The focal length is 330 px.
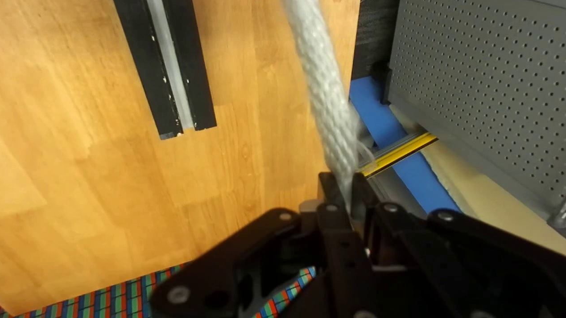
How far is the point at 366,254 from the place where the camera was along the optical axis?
0.093 meters

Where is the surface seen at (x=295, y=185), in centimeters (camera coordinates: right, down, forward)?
(2.4, 5.0, 60.1)

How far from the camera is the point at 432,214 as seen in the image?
0.399ft

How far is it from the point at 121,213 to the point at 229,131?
0.681 feet

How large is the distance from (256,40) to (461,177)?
0.948 m

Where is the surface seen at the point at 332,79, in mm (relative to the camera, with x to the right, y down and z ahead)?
(22, -36, 146)

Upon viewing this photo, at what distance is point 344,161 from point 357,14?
35.6 cm

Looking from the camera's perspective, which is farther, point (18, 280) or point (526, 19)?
point (526, 19)

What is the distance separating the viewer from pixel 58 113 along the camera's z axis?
1.254 ft

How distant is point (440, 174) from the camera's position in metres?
1.144

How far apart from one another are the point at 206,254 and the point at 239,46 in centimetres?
35.7

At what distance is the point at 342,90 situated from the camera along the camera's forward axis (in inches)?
5.90

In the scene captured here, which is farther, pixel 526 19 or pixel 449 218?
pixel 526 19

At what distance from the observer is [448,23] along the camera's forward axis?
3.072ft

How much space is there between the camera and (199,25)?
0.380m

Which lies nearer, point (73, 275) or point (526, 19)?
point (73, 275)

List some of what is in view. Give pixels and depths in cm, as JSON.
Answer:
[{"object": "groove", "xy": [171, 63], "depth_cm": 34.0}]

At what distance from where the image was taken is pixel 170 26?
0.318m
